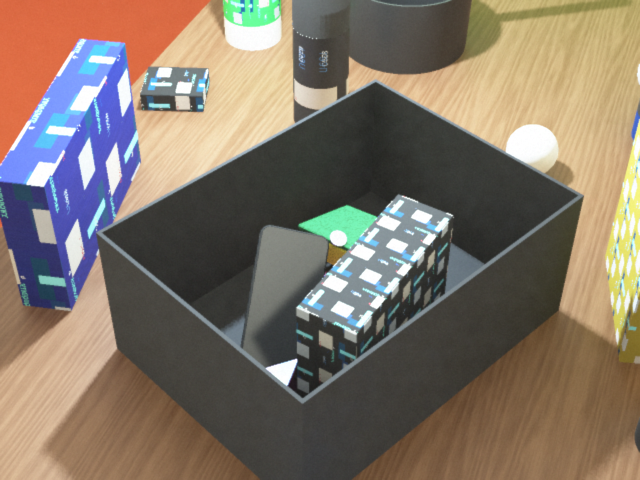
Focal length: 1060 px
- Depth to the phone at (x=281, y=291), please. (in centimetres) Leave out the unit.
= 110.5
- Depth to the point at (x=367, y=201), please. (in centimetres) Leave out the unit.
= 134.7
- Depth to the point at (x=331, y=373), please. (in centimetres) Leave out the unit.
= 100.7
- Depth to the point at (x=18, y=173), please. (in centimetres) Leave out the unit.
= 109.5
- Depth to the box at (x=175, y=89), please. (in centimetres) Leave out the unit.
= 149.0
